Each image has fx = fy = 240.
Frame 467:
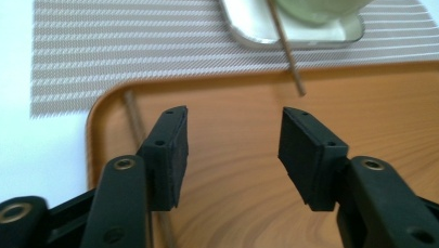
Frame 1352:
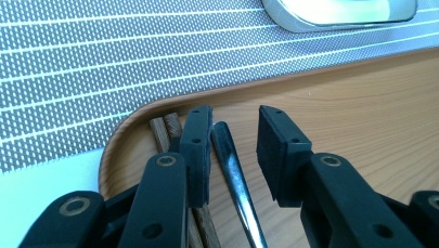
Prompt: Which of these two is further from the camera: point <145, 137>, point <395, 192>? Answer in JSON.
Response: {"estimate": "point <395, 192>"}

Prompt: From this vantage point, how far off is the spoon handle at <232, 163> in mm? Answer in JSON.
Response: {"estimate_mm": 118}

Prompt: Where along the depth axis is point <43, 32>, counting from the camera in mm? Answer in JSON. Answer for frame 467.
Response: {"estimate_mm": 170}

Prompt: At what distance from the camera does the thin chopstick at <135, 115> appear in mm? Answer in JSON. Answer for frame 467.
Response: {"estimate_mm": 156}

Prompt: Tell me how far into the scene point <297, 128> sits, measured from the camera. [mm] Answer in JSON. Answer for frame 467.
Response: {"estimate_mm": 91}

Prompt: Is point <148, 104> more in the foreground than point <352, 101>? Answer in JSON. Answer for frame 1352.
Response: {"estimate": true}

